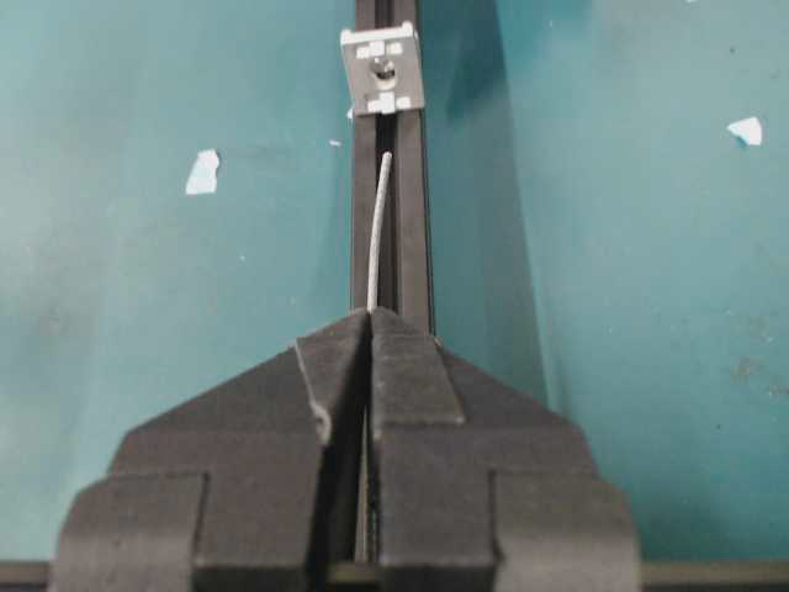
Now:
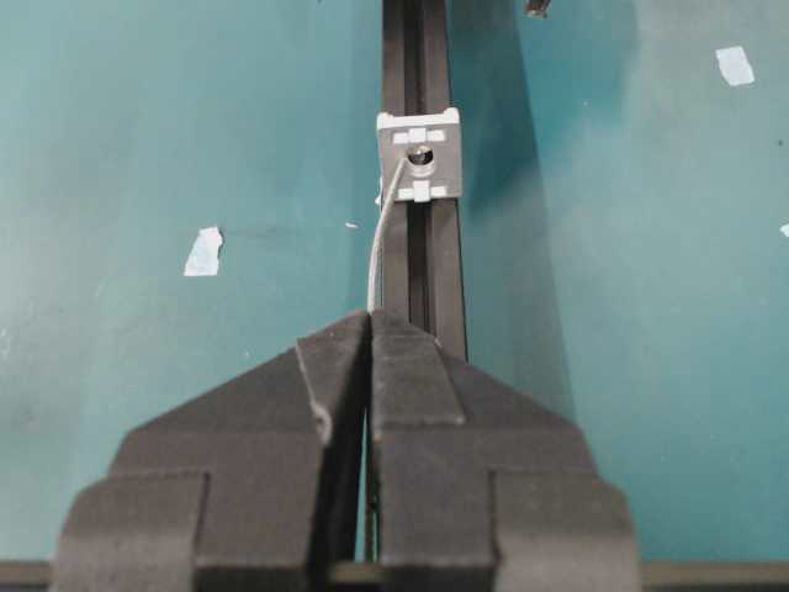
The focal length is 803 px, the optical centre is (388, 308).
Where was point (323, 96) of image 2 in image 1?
[308, 25]
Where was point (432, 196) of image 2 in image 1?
[397, 108]
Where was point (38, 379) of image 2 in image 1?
[60, 289]
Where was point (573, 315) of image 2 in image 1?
[535, 214]
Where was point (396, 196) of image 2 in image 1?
[366, 109]
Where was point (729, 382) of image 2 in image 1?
[674, 268]
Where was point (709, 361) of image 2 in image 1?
[657, 251]
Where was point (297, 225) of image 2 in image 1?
[285, 144]
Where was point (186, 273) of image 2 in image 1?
[187, 191]
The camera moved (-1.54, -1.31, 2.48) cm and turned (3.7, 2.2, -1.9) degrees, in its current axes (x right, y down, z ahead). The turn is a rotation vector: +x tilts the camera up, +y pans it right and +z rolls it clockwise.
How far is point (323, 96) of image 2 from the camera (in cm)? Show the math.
Match in image 1: (308, 25)
Lens distortion: small
Corrected for the turn = (308, 25) rotated by (-3.7, -2.2, 1.9) degrees = (287, 78)
Parallax in x = 287 − 323 = -36 px
Pixels from centre = 287 − 388 = -101 px
Depth = (focal length × move right − pixels from centre × move ahead) ÷ parallax = (803 × (-1.54) − (-101) × 2.48) ÷ (-36) = (-1236.62 − (-250.48)) ÷ (-36) = -986.14 ÷ (-36) = 27.4 cm
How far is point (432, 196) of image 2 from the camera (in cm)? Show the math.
Match in image 1: (397, 108)
Lens distortion: small
Corrected for the turn = (397, 108) rotated by (-3.7, -2.2, 1.9) degrees = (372, 162)
Parallax in x = 372 − 432 = -60 px
Pixels from centre = 372 − 388 = -16 px
Depth = (focal length × move right − pixels from centre × move ahead) ÷ parallax = (803 × (-1.54) − (-16) × 2.48) ÷ (-60) = (-1236.62 − (-39.68)) ÷ (-60) = -1196.94 ÷ (-60) = 19.9 cm
